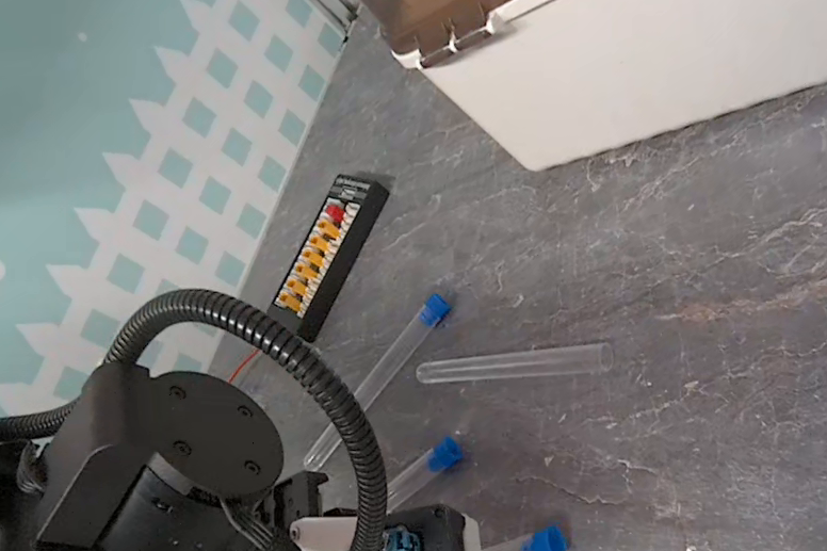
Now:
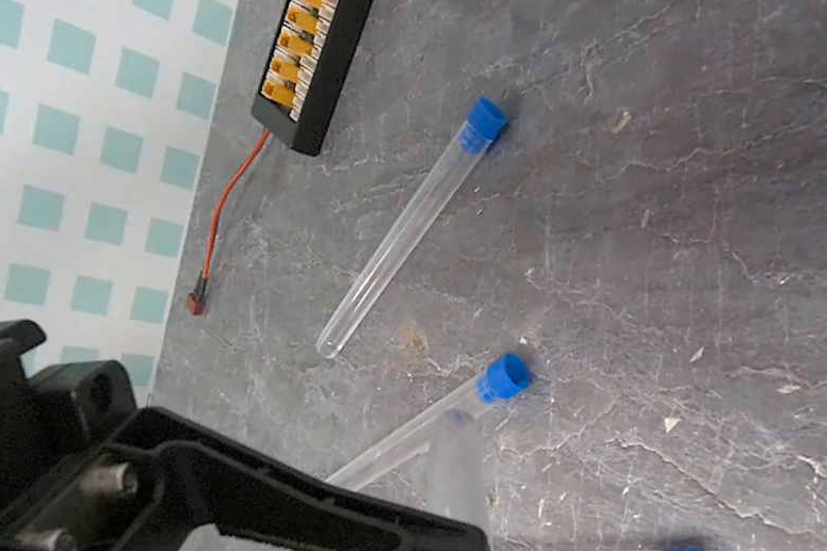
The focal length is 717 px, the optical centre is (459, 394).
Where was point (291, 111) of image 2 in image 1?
[298, 312]
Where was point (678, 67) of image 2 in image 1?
[548, 271]
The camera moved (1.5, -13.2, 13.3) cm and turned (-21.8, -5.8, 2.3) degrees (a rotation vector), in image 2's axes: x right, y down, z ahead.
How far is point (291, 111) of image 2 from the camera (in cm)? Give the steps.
Match in image 1: (298, 312)
Lens distortion: small, but non-square pixels can throw off triangulation
Depth ~ 44.0 cm
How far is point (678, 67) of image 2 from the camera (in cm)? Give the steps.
Match in image 1: (548, 271)
Lens distortion: small, but non-square pixels can throw off triangulation
Depth ~ 26.6 cm
